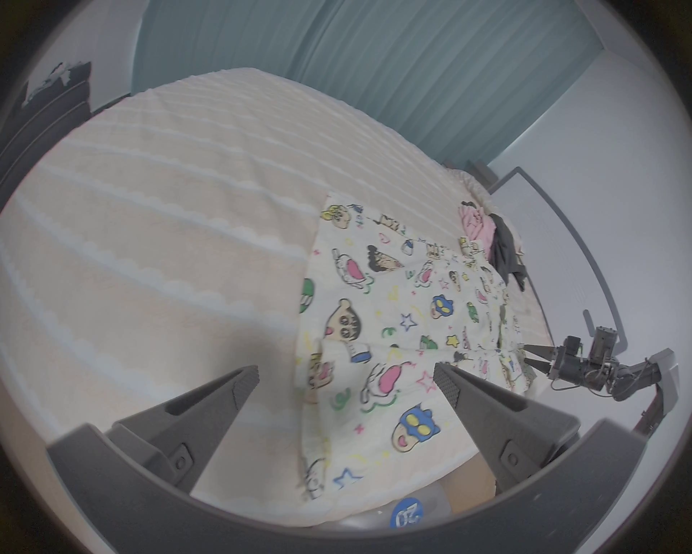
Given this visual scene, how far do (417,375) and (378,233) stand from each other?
8.09 inches

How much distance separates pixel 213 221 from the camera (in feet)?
0.548

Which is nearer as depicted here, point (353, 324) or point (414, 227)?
point (353, 324)

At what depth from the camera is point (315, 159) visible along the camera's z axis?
1.061 feet

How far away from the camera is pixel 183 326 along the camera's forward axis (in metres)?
0.114

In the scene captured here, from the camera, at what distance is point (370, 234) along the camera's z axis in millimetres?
276

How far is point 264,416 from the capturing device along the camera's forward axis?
112mm

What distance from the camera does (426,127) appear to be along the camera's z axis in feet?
3.715

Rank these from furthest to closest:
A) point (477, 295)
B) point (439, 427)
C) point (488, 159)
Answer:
point (488, 159)
point (477, 295)
point (439, 427)

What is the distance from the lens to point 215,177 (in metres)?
0.193

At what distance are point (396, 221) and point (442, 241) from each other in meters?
0.171

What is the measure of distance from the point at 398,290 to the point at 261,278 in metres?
0.167

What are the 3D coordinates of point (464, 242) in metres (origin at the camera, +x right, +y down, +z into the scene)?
(0.322, -0.092, 0.452)

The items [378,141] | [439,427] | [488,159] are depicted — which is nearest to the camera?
[439,427]

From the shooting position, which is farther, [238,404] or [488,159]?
[488,159]

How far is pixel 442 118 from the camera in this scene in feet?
3.473

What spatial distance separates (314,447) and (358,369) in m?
0.076

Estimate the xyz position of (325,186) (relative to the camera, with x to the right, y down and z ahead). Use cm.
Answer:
(-3.1, -14.8, 28.9)

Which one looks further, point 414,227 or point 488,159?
point 488,159

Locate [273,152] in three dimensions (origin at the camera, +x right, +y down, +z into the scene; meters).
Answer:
(-0.122, -0.213, 0.274)

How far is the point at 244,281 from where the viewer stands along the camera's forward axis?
0.517 feet

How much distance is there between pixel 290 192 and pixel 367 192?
16.5 cm

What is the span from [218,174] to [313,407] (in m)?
0.284
